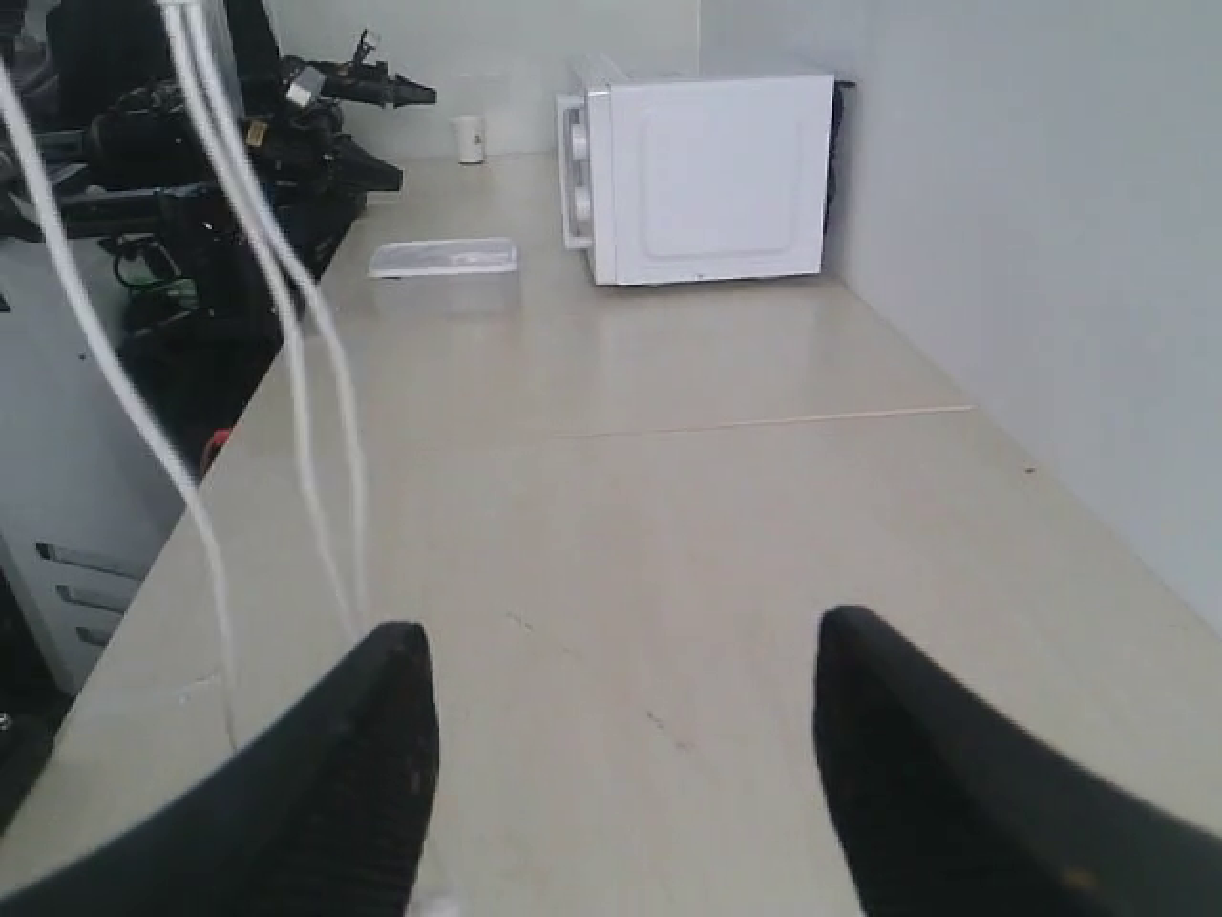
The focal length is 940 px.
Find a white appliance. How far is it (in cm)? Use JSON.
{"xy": [694, 172], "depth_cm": 119.5}
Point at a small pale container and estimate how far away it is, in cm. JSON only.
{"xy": [455, 276], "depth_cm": 117.4}
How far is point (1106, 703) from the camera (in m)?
0.55
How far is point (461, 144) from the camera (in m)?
2.12
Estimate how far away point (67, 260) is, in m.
1.20
